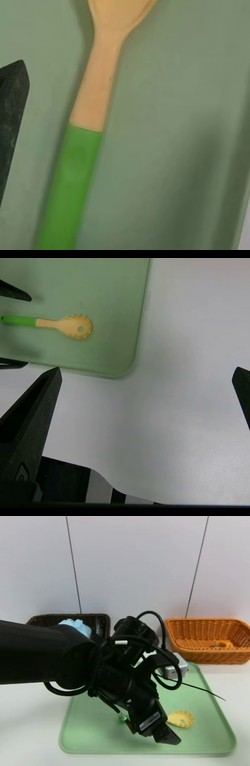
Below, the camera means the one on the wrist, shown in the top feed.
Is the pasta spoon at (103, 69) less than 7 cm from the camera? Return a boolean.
False
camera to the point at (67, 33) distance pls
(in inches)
Around 7.1 in
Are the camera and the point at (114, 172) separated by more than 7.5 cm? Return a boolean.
True
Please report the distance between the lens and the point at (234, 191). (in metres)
Around 0.186 m
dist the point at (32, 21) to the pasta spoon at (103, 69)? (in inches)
Around 1.5 in
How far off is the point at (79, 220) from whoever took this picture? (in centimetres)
Around 17.8 cm
